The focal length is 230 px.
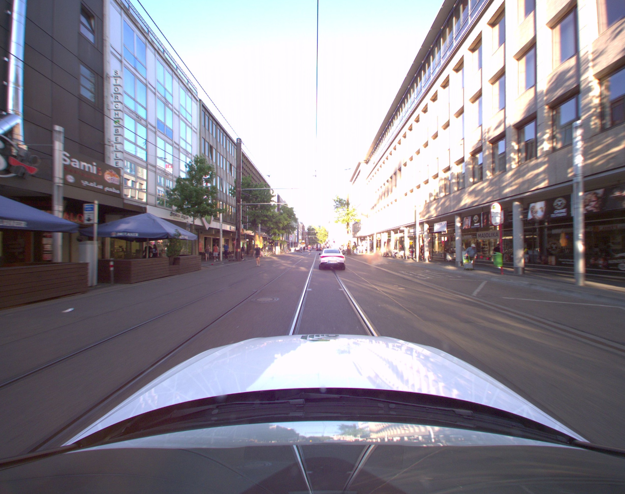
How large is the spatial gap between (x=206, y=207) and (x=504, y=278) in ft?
55.5

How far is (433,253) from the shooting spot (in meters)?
27.2

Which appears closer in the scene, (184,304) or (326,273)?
(184,304)

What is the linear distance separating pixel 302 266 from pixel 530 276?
44.7ft

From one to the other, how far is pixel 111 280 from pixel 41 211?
3.19 meters

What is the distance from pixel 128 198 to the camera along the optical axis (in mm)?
16181

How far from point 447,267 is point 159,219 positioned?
18.3 metres

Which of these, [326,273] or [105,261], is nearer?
[105,261]

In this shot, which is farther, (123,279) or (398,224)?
(398,224)

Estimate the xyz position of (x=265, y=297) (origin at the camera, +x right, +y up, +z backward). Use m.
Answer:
(-1.55, -1.55, -7.08)

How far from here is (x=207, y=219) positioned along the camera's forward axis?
21.4m

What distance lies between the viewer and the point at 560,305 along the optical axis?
6.20 m

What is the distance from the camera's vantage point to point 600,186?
385 inches

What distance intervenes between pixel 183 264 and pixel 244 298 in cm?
864

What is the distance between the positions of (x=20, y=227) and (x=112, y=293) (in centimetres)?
278

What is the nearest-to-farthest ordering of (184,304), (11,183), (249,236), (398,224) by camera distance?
(184,304) → (11,183) → (398,224) → (249,236)

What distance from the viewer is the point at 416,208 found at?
77.2ft

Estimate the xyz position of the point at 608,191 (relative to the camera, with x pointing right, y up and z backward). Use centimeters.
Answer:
(1022, 186, -820)

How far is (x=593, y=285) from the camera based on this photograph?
8343 mm

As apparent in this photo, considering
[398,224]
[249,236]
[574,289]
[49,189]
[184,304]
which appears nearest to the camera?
[184,304]

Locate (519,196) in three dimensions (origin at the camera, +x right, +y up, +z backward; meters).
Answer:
(9.99, 2.39, -11.50)

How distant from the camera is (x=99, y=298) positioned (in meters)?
7.01

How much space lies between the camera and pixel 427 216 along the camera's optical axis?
21.0 metres
